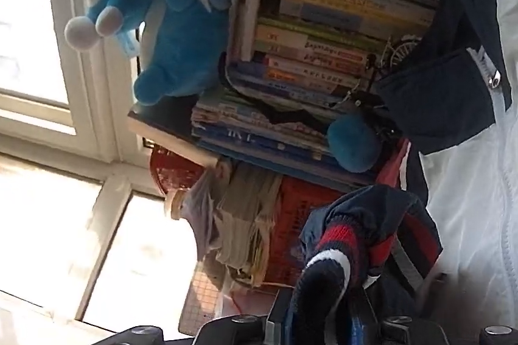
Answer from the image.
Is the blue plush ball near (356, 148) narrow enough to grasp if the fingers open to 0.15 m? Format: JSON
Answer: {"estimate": true}
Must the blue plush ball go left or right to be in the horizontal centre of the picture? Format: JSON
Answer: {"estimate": "left"}
